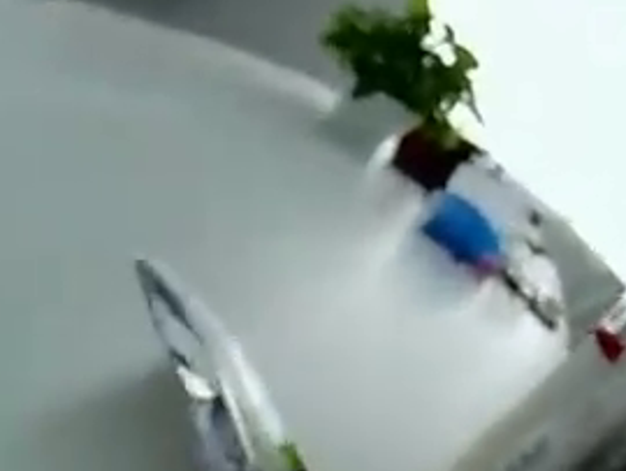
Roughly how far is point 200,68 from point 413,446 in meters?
0.766

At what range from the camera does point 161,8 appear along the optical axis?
270.4 centimetres

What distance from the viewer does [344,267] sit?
16.81 inches

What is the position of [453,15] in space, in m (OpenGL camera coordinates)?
(0.711, 1.108, -2.206)

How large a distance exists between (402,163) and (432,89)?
213 millimetres

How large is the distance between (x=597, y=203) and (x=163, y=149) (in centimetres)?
221.2

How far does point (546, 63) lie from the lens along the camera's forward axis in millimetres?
2076

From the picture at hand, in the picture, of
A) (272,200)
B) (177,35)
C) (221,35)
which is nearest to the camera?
(272,200)

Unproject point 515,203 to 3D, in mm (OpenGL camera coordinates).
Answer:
(318, 63, -731)

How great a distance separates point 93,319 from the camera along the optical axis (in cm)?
20.7

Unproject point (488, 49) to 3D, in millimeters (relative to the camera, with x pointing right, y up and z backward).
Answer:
(855, 924, -2173)

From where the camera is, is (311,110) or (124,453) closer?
(124,453)

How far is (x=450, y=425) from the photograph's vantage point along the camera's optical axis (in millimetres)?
316

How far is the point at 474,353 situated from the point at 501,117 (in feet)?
6.632

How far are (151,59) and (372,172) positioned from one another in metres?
0.421

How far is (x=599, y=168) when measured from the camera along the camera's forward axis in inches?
80.34

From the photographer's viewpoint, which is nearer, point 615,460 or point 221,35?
point 615,460

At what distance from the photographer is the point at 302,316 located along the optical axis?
31.7cm

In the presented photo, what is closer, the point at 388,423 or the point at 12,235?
the point at 12,235

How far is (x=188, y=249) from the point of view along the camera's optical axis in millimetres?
305

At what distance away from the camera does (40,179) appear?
275 millimetres

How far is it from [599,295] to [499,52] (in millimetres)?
1205

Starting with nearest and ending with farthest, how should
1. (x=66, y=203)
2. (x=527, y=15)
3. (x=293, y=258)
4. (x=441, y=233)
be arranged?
(x=66, y=203) < (x=293, y=258) < (x=441, y=233) < (x=527, y=15)
